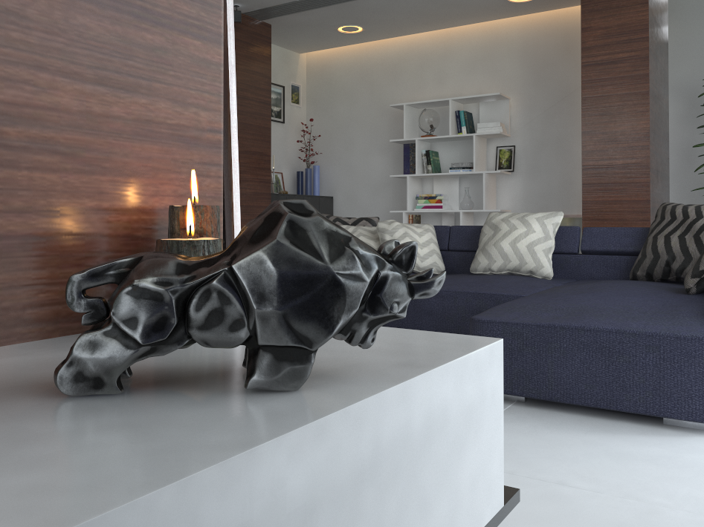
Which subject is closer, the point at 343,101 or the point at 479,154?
the point at 479,154

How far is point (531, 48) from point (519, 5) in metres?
0.50

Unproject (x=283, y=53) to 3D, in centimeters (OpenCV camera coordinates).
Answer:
(-75, -232, 707)

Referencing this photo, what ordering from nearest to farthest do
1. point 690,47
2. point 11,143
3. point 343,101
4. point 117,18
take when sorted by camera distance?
point 11,143 → point 117,18 → point 690,47 → point 343,101

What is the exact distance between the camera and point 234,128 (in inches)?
38.9

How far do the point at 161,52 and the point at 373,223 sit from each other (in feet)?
12.2

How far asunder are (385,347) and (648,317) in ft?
6.05

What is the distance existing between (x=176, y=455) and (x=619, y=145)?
477cm

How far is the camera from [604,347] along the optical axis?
2.14 meters

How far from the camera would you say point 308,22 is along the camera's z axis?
614cm

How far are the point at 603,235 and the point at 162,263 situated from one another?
370 cm

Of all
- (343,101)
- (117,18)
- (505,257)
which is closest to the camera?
(117,18)

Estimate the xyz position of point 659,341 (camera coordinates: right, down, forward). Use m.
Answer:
(0.94, 0.24, 2.05)

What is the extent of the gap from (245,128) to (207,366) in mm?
5586

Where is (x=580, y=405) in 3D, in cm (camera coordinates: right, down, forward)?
(79, 49, 232)

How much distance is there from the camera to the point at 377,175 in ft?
23.0

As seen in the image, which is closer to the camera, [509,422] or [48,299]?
[48,299]

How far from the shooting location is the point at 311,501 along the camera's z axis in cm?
44

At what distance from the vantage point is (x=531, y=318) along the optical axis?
236cm

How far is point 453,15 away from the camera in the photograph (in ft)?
19.5

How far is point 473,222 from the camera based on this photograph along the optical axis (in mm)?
6451

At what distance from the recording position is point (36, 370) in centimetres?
59

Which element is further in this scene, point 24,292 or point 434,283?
point 24,292
